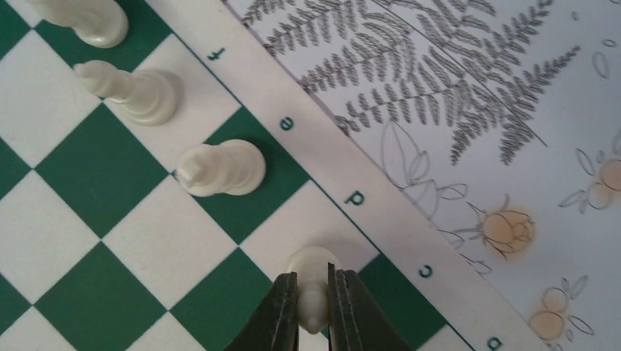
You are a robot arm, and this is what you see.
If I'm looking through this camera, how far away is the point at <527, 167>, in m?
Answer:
Estimated at 0.115 m.
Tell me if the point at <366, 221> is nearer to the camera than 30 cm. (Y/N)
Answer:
Y.
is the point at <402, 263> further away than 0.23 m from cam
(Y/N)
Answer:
N.
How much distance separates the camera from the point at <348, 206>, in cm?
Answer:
Roughly 11.6 cm from the viewpoint.
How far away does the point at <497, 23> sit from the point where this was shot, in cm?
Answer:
11.4 cm from the camera.
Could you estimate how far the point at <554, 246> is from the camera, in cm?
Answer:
Its depth is about 11.6 cm.
